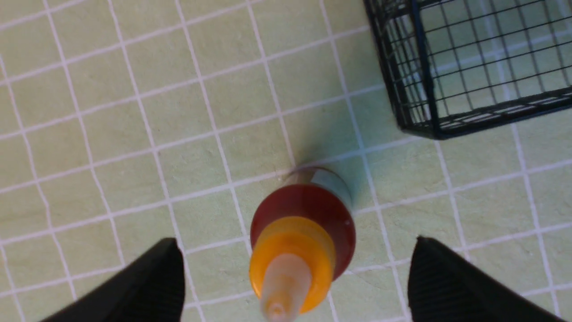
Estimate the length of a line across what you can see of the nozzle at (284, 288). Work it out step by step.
True size ~ 1.4 cm
Opposite edges: (263, 282), (306, 295)
Apparent size = sqrt((306 - 263)**2 + (295 - 282)**2) = 45 px
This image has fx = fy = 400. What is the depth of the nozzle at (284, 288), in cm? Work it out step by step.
Distance from the camera = focal length * true size / apparent size = 400 * 1.4 / 45 = 12.4 cm
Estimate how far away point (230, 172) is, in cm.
28.5
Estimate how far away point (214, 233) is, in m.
0.290
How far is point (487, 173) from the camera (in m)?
0.261
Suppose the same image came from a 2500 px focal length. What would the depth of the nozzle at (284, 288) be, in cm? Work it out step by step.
Distance from the camera = focal length * true size / apparent size = 2500 * 1.4 / 45 = 77.8 cm
